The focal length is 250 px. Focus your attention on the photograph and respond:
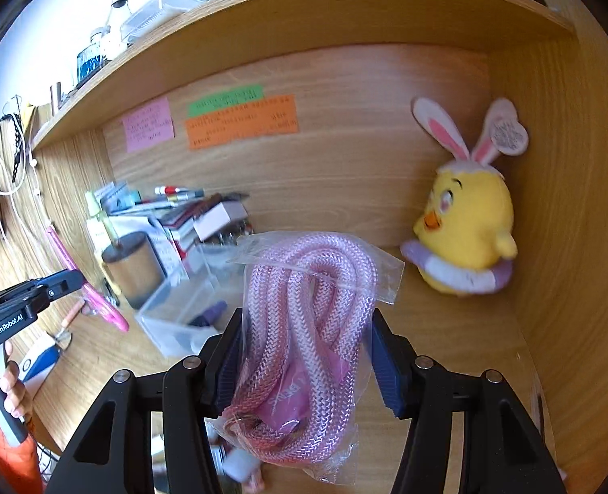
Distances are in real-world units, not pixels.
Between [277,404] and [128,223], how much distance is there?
41.0 cm

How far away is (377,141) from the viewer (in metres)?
0.35

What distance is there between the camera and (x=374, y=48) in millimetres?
269

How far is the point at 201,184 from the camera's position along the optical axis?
1.462ft

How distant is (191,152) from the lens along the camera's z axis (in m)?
0.41

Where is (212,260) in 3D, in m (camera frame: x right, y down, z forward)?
(-0.149, 0.022, 0.387)

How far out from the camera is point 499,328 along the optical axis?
236mm

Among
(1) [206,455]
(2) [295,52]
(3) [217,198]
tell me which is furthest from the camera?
(3) [217,198]

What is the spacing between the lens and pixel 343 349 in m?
0.09

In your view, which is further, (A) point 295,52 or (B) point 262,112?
(B) point 262,112

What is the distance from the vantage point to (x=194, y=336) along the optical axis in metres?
0.22

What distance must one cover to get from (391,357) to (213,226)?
0.37 meters

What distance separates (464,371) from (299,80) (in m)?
0.44

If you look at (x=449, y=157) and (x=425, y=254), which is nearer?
(x=425, y=254)

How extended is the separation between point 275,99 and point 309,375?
38.2 cm

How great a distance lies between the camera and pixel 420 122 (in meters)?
0.31

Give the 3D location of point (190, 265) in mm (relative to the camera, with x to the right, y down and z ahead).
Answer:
(-168, 27, 341)
